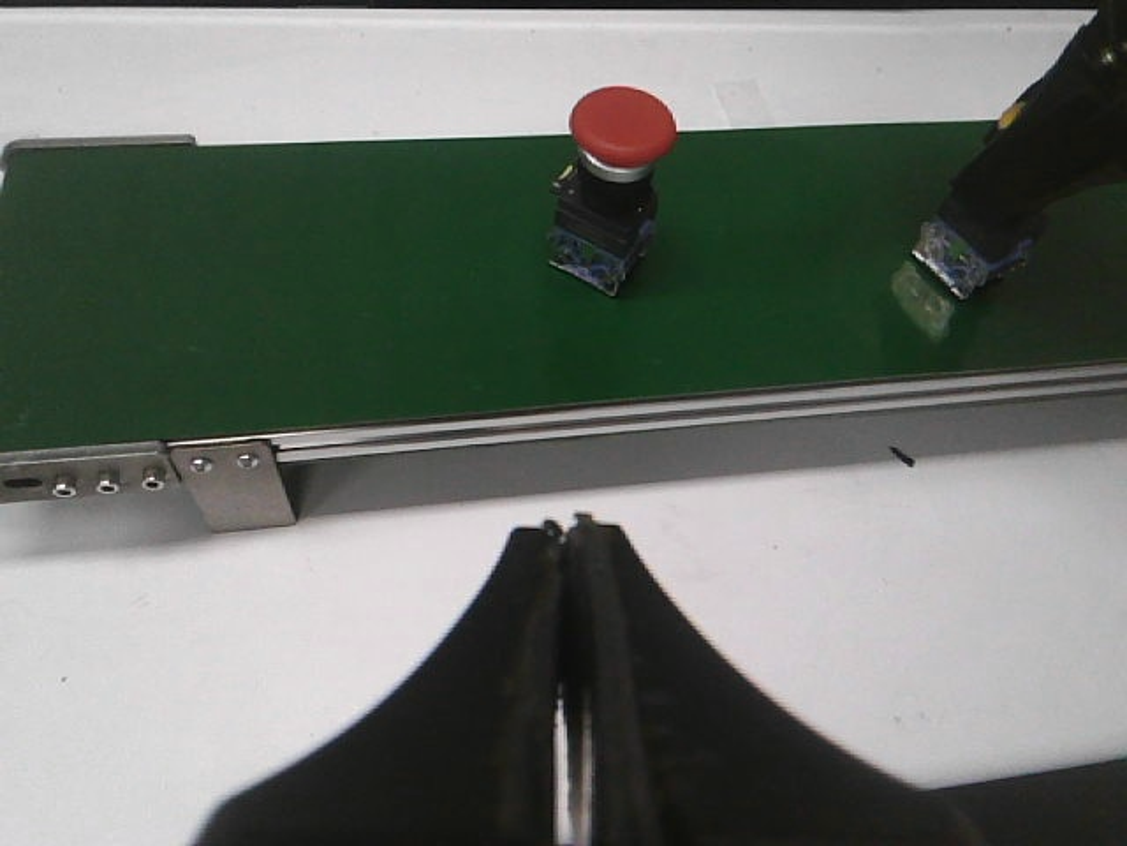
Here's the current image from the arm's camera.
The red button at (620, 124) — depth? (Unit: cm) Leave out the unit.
29.4
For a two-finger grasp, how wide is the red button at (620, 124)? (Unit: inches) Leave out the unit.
1.4
